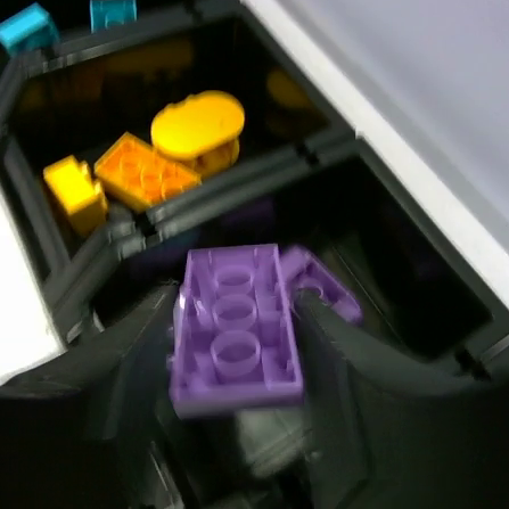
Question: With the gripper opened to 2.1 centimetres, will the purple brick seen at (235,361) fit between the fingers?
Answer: No.

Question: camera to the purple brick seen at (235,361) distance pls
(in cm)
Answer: 12.6

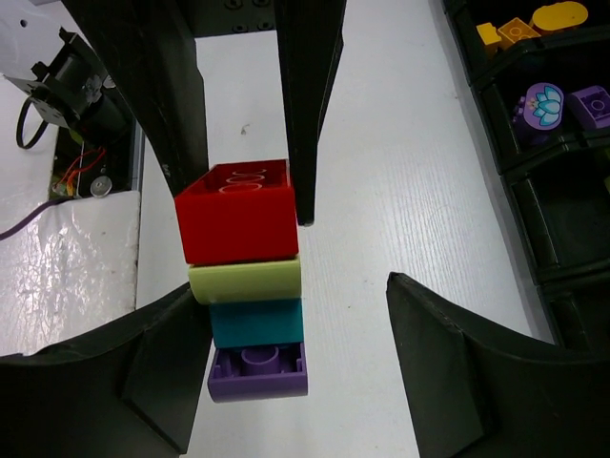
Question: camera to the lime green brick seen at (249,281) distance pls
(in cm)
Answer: 10.8

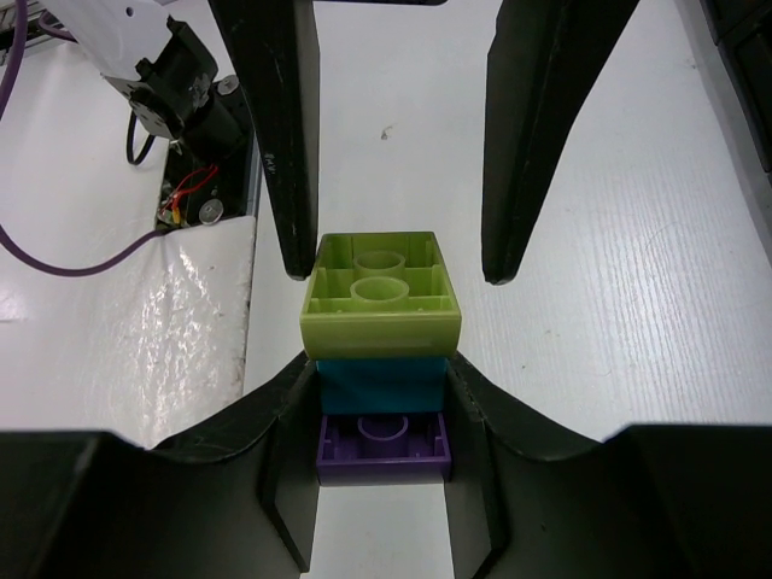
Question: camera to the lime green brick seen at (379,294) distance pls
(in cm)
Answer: 10.8

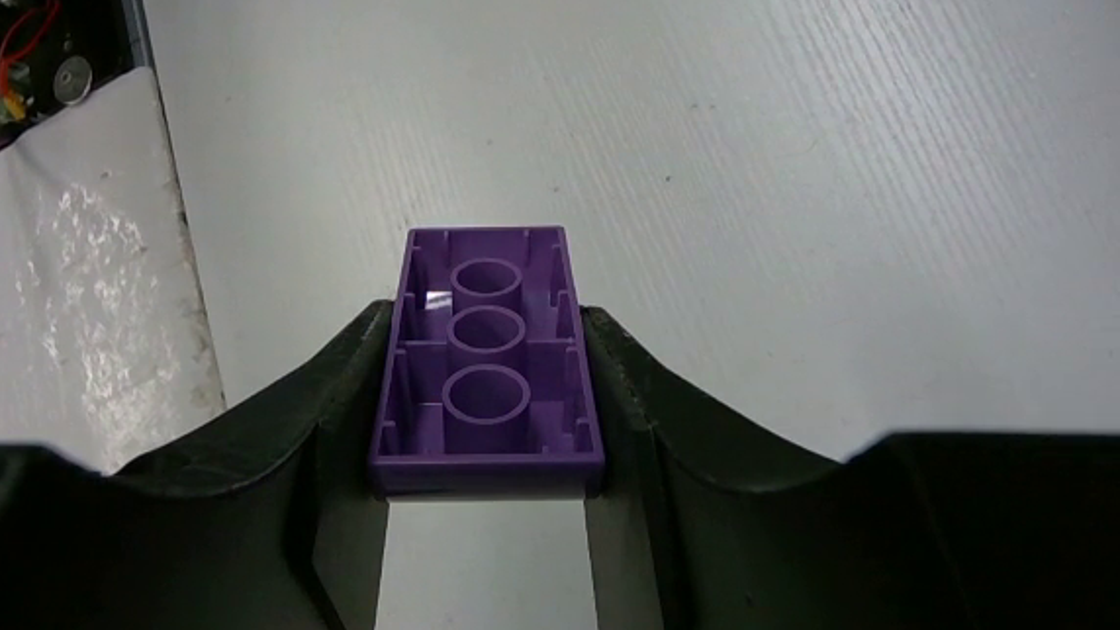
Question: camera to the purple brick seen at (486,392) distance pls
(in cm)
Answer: 11.7

